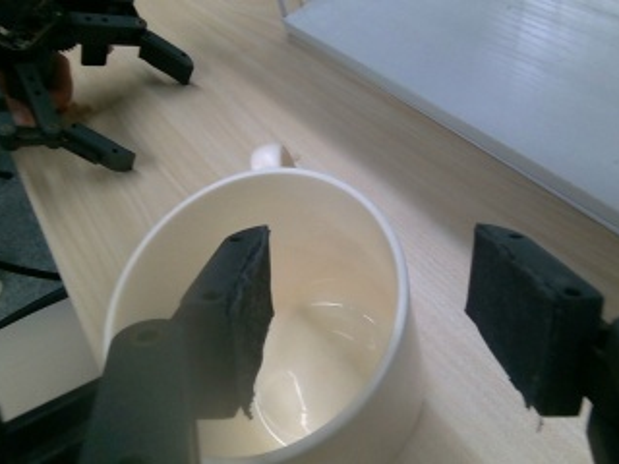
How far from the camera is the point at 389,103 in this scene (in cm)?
26.8

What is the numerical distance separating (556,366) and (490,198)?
0.502 ft

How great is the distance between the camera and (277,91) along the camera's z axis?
0.304 meters

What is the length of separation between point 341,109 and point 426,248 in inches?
4.74

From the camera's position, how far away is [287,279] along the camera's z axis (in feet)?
0.610

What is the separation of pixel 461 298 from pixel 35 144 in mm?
263

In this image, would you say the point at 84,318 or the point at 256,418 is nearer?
the point at 256,418

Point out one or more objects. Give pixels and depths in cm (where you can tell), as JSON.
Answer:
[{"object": "mug", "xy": [331, 219]}, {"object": "solid white floor", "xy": [552, 87], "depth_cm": 21.9}]

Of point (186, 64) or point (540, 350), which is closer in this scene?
point (540, 350)

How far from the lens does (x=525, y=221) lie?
0.651ft

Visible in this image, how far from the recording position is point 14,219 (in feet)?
4.258

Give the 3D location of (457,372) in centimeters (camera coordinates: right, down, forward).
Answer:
(6.1, 5.8, 17.0)

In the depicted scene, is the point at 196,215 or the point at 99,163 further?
the point at 99,163

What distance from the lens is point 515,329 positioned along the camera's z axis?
0.082 meters

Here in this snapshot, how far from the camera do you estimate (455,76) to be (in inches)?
9.56

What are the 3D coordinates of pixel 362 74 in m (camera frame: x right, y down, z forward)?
(0.036, -0.105, 0.279)

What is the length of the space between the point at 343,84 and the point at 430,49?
62 millimetres

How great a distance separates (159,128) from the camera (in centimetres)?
31.6
